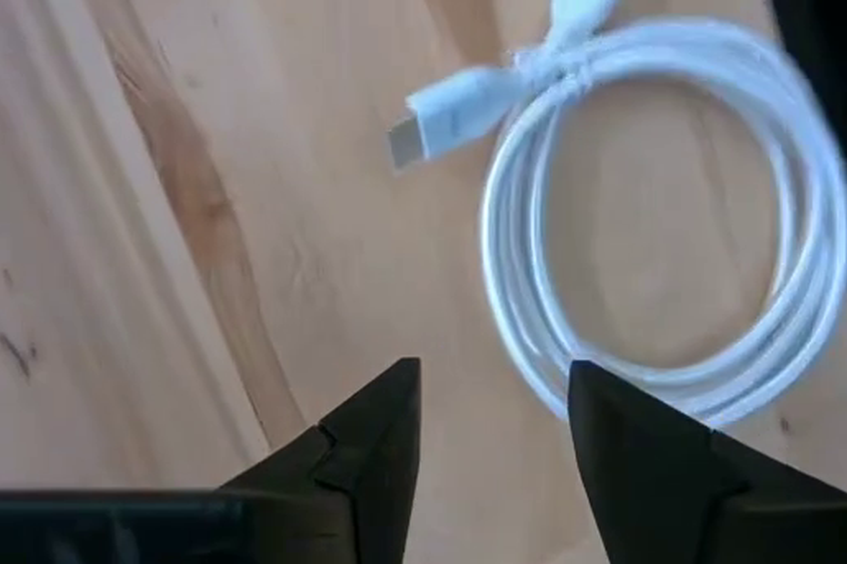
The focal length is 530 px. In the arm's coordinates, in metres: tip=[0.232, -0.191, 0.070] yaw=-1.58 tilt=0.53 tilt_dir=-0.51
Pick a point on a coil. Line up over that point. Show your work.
Coil: at (666, 231)
Going straight down, the gripper lands at: (423, 380)
Gap right in the picture ≈ 0.091 m
Gap up in the picture ≈ 0.055 m
Picture right, in the arm's axes = (cos(yaw), sin(yaw)) = (cos(-1.58), sin(-1.58)) = (-0.009, -1.000)
Picture up, in the arm's axes = (-sin(yaw), cos(yaw)) = (1.000, -0.009)
Move = gap right × picture right + gap up × picture up = 0.091 × (-0.009, -1.000) + 0.055 × (1.000, -0.009) = (0.054, -0.091) m
New position = tip + move = (0.232, -0.191) + (0.054, -0.091) = (0.286, -0.282) m
Distance to move = √(0.054² + (-0.091)²) = 0.106 m
Lined up before the move (within 0.02 m)? 0.106 ≥ 0.02, so no
